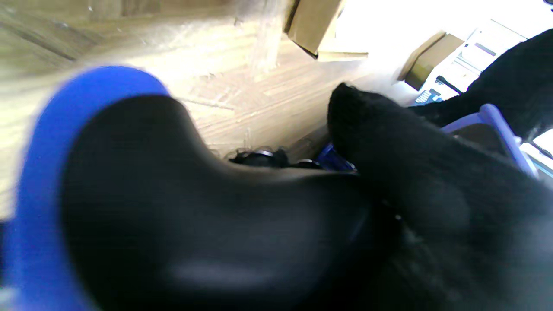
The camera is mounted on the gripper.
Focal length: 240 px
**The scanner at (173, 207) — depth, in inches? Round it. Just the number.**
2

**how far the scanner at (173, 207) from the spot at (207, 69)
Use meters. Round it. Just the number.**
0.13

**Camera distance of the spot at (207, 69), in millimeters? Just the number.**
156

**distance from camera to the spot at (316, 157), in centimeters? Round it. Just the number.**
48

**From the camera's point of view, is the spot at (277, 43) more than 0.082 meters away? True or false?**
true

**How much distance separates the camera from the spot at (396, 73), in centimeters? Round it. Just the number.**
50

